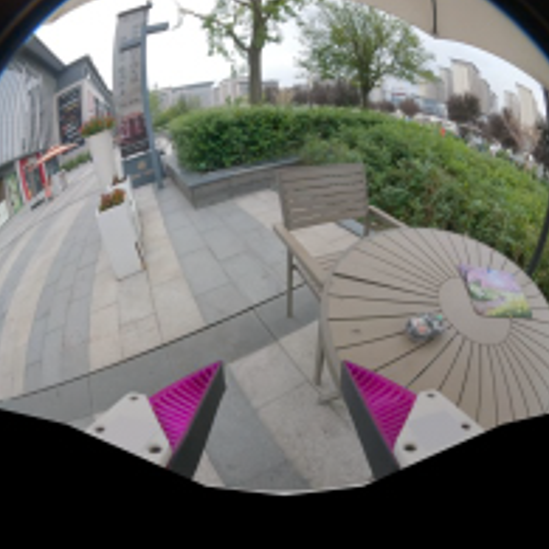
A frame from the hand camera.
Q: Find a rounded hedge. Give the pixel, then the depth in m.
A: (392, 156), 2.52 meters
Q: At which pixel can you see a slatted wooden chair, and how far away, in m?
A: (327, 212), 1.21 meters
Q: Length of the straight line joining the spot at pixel (330, 477) and the spot at pixel (190, 221), in m? Just the number.
A: 2.90
